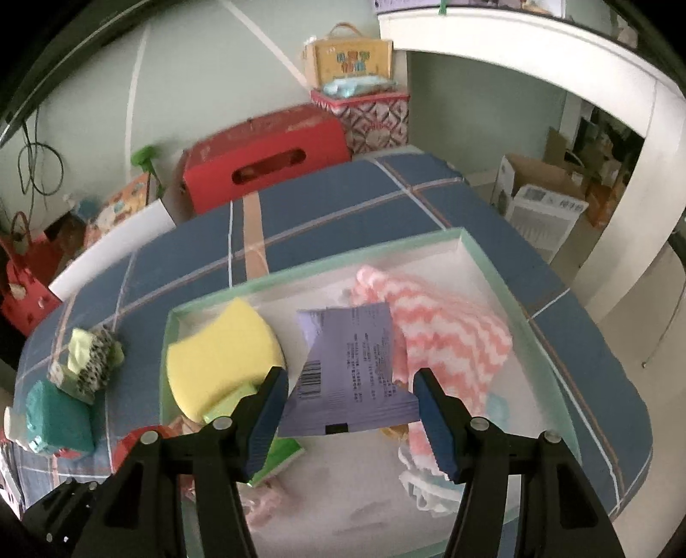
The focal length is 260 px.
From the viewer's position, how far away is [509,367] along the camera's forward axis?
0.178 m

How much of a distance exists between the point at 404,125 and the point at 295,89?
12.28 inches

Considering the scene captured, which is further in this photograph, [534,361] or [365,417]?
[534,361]

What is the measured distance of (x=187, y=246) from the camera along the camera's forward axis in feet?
1.050

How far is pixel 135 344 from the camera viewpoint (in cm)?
23.4

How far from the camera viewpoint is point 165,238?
344 millimetres

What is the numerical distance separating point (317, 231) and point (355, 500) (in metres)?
0.264

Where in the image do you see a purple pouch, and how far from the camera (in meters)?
[350,374], 0.115 meters

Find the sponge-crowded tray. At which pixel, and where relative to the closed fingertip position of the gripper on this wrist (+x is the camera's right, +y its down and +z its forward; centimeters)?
(343, 493), offset (-0.4, 9.4, 1.7)

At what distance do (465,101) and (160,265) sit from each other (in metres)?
1.059

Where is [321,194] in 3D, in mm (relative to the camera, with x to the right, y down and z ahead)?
(-36, -148, 338)

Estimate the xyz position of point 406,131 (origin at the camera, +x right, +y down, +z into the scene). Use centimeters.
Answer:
(14.9, -43.5, 55.6)

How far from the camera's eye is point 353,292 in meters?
0.232

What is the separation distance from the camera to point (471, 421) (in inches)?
2.97

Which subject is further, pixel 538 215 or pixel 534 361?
pixel 538 215

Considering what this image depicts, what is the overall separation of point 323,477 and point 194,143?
77.8cm

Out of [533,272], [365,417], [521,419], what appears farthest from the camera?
[533,272]

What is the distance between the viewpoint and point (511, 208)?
0.461 metres

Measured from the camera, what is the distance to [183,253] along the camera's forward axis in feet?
1.020
